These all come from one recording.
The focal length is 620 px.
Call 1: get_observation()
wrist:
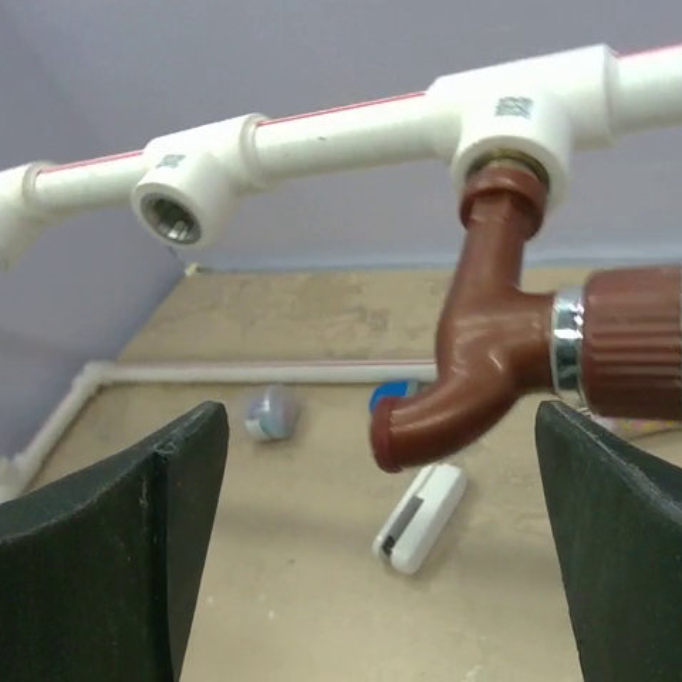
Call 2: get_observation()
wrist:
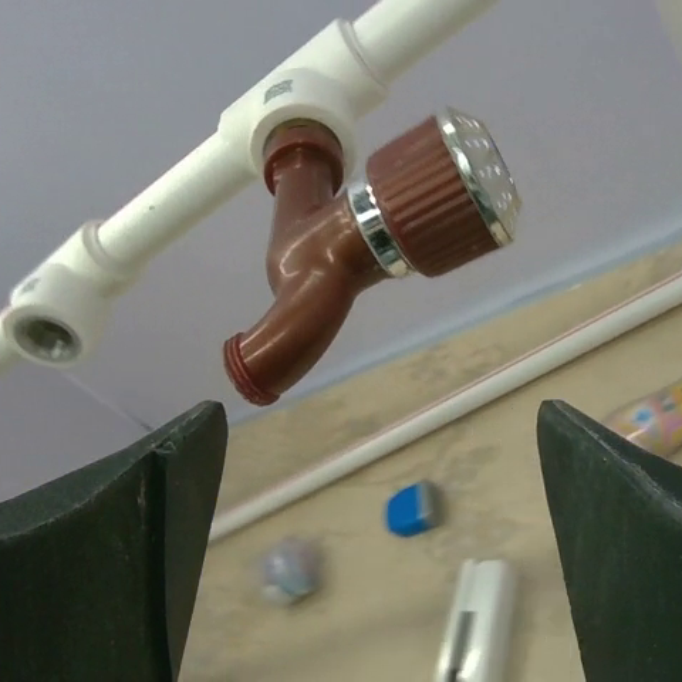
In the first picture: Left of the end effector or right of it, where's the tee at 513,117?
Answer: right
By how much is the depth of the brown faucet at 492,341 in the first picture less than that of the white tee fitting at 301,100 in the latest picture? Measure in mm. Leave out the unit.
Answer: 49
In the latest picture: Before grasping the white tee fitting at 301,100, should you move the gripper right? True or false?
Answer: False.
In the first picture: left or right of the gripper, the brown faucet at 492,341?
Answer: right
